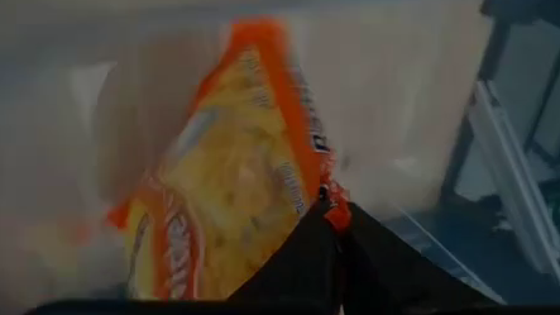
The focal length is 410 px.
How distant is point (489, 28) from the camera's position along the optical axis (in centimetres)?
28.8

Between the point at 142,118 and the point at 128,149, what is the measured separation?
0.017 metres

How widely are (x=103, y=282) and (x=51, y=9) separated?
0.136 metres

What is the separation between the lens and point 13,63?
0.524 ft

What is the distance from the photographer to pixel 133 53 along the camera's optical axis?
17.9 centimetres

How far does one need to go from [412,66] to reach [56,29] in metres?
0.204

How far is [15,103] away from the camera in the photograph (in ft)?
0.544

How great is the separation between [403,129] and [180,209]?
0.604 ft

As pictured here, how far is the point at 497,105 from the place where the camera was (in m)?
0.285

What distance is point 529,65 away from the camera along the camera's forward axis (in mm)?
334

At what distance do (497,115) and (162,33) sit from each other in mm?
230

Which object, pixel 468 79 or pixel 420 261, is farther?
pixel 468 79

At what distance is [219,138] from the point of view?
155 millimetres

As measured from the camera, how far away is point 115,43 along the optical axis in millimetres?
174

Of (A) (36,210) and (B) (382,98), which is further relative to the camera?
(B) (382,98)

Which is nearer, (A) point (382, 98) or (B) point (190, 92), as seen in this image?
(B) point (190, 92)

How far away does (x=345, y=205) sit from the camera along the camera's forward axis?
103mm

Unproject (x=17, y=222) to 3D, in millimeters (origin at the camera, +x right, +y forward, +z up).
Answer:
(-115, 186, -28)

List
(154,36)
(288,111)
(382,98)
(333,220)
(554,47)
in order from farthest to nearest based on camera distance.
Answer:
(554,47) > (382,98) > (154,36) > (288,111) > (333,220)

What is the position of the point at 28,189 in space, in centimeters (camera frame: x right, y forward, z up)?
(-10.8, 18.2, -1.4)

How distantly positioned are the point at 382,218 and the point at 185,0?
0.214m

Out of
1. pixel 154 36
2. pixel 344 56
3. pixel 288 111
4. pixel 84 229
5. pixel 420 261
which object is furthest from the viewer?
pixel 344 56

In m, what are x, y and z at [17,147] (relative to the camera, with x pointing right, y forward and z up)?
(-0.108, 0.173, 0.004)
